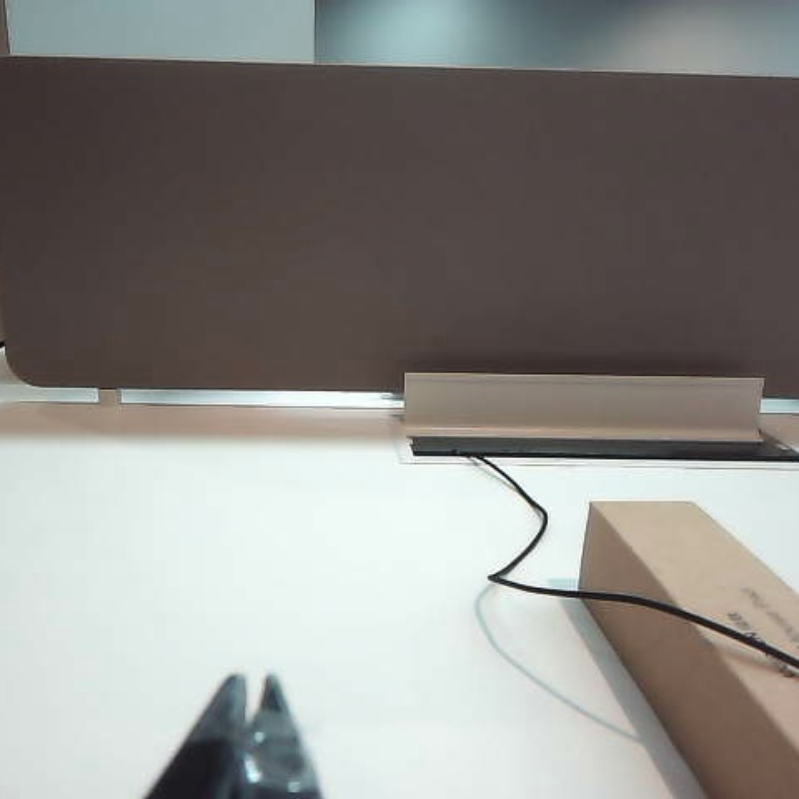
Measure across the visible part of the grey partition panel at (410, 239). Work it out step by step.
Physical size ≈ 29.4 cm
Edges: (409, 372), (413, 69)
Size in pixels = √((413 - 409)² + (372 - 69)²) = 303 px
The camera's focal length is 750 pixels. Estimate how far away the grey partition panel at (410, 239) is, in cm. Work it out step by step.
Depth = focal length × physical size / size in pixels = 750 × 29.4 / 303 = 72.8 cm
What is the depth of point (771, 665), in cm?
31.8
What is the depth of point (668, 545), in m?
0.416
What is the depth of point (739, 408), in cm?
78.7
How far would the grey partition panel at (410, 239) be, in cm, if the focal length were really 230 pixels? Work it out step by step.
Depth = focal length × physical size / size in pixels = 230 × 29.4 / 303 = 22.3 cm
